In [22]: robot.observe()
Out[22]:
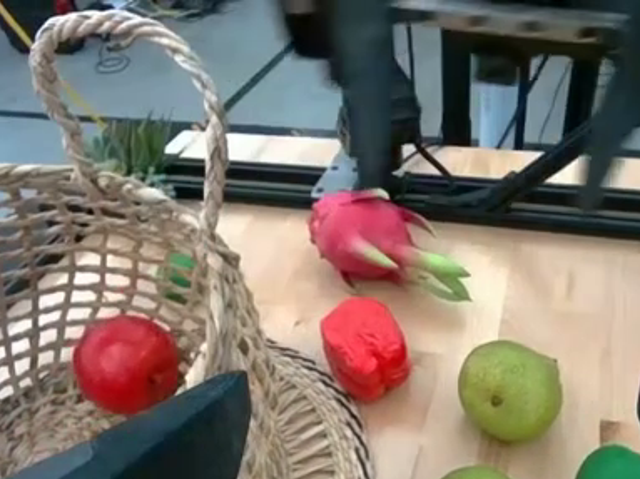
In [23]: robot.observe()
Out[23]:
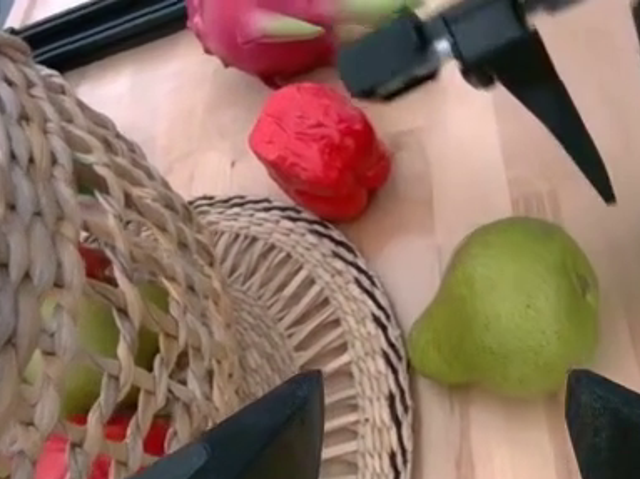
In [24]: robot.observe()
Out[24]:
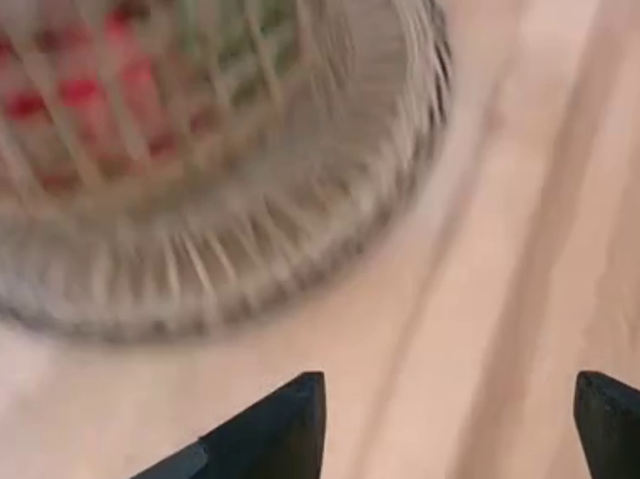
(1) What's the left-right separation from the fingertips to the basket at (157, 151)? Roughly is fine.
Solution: Left: 5 in.
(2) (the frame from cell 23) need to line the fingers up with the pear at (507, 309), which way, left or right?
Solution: Right.
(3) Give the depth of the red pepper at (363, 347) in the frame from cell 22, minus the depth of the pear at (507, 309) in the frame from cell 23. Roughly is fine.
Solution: 9 in.
